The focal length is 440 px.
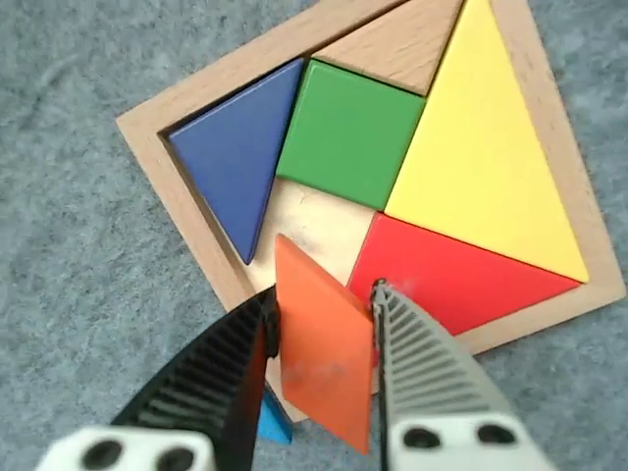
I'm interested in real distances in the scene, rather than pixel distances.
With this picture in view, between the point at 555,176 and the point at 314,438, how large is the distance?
0.127 m

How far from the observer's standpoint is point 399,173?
0.439 ft

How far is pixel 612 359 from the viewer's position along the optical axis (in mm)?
154

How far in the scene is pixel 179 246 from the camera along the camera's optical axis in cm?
15.6

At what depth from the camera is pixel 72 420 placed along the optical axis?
0.592 feet

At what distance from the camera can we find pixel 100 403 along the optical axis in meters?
0.177

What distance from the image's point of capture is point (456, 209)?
0.135 m

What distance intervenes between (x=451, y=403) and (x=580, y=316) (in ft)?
0.312

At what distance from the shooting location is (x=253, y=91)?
13.2 centimetres

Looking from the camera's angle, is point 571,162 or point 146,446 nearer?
point 146,446

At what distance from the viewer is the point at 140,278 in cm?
16.0

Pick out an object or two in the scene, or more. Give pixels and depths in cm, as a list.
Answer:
- green square (347, 132): 13.2 cm
- large yellow triangle (486, 157): 13.0 cm
- red triangle (452, 279): 14.1 cm
- blue triangle (235, 163): 13.8 cm
- wooden tray (197, 92): 13.3 cm

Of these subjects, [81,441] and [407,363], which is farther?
[407,363]

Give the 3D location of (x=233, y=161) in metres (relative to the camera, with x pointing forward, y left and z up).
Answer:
(0.138, 0.025, 0.023)

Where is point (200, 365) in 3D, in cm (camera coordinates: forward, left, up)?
(9.6, 2.4, -2.8)

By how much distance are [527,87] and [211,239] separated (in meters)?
0.105

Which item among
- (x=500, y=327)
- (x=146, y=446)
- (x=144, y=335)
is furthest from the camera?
(x=144, y=335)

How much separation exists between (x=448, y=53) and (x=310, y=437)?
14.4cm
